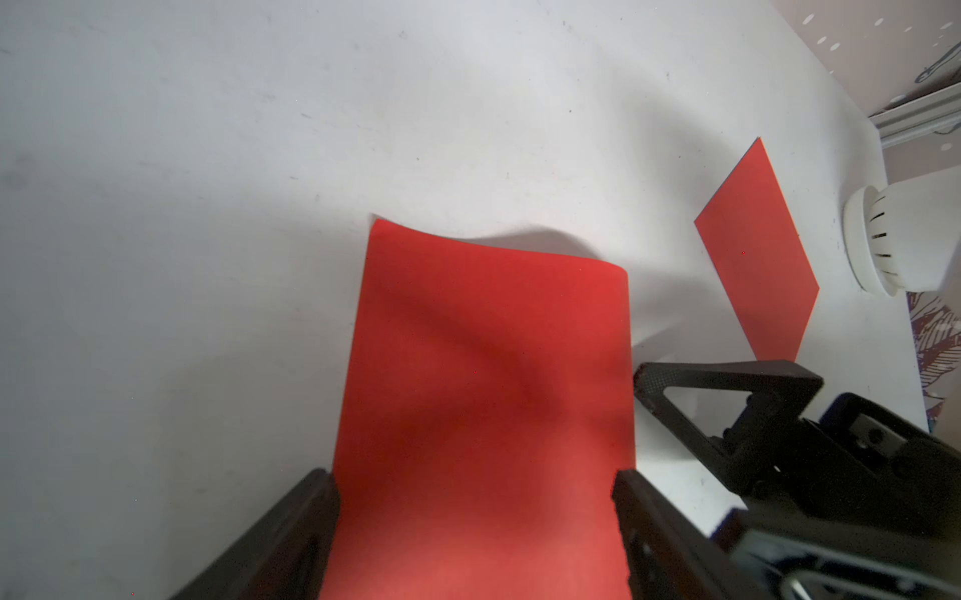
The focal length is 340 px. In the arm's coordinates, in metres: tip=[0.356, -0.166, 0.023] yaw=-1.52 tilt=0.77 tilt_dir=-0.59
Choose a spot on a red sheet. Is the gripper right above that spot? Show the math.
Red sheet: pixel (485, 438)
Spot straight below the gripper: (453, 468)
Offset right in the picture ≈ 0.011 m
Offset up in the picture ≈ 0.006 m
Picture right, in the arm's axes = (cos(yaw), sin(yaw)) = (cos(-1.52), sin(-1.52)) = (0.051, -0.999)
Picture up, in the arm's axes = (-sin(yaw), cos(yaw)) = (0.999, 0.051)
Move = offset right · picture right + offset up · picture up = 0.011 · (0.051, -0.999) + 0.006 · (0.999, 0.051) = (0.007, -0.011) m
New position = tip + move = (0.356, -0.166) + (0.007, -0.011) = (0.363, -0.177) m
Length of the move = √(0.007² + (-0.011)²) = 0.013 m
Lined up (within 0.02 m)? 0.013 < 0.02, so yes
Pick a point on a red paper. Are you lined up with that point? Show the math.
Red paper: pixel (746, 226)
Spot straight below the gripper: (453, 468)
Offset right in the picture ≈ 0.235 m
Offset up in the picture ≈ 0.110 m
Picture right, in the arm's axes = (cos(yaw), sin(yaw)) = (cos(-1.52), sin(-1.52)) = (0.051, -0.999)
Picture up, in the arm's axes = (-sin(yaw), cos(yaw)) = (0.999, 0.051)
Move = offset right · picture right + offset up · picture up = 0.235 · (0.051, -0.999) + 0.110 · (0.999, 0.051) = (0.122, -0.229) m
New position = tip + move = (0.356, -0.166) + (0.122, -0.229) = (0.478, -0.395) m
Length of the move = √(0.122² + (-0.229)²) = 0.259 m
Lined up (within 0.02 m)? 0.259 ≥ 0.02, so no
